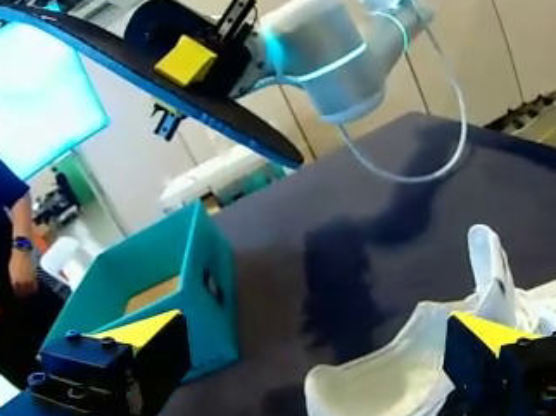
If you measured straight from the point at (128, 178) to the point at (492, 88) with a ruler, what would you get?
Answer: 274.1 centimetres
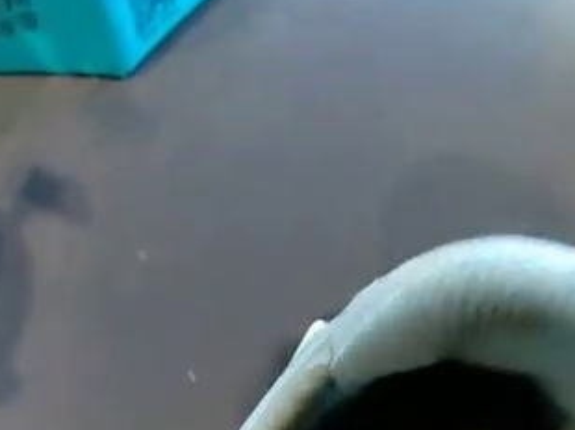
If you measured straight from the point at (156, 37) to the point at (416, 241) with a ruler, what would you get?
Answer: 21.9 centimetres
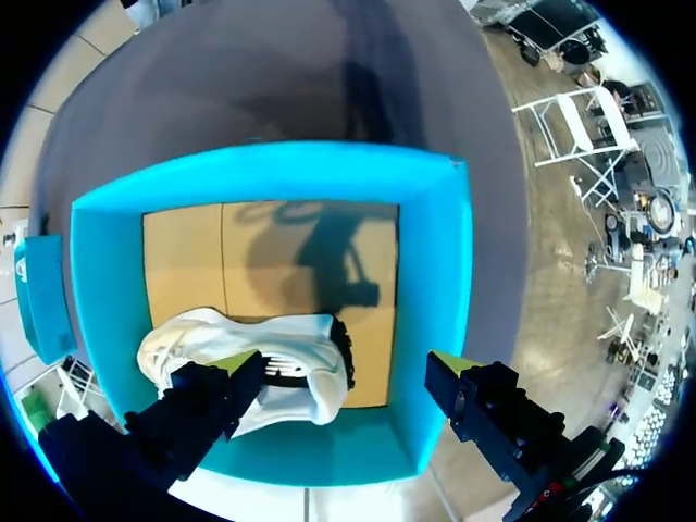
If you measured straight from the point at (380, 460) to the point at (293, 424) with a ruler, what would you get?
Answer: 12.1 centimetres
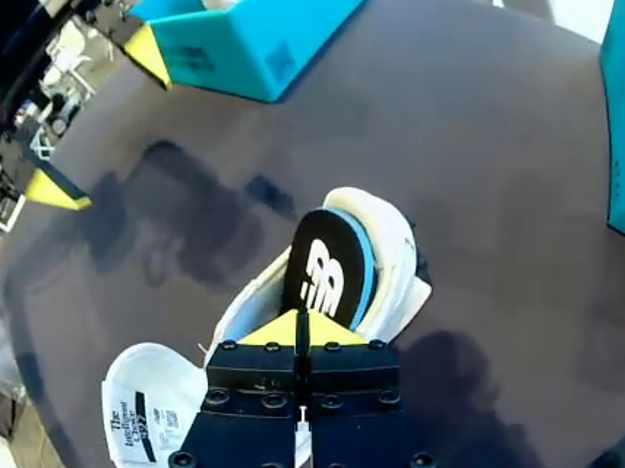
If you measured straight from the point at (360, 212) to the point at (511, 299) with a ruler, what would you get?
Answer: 16.7 centimetres
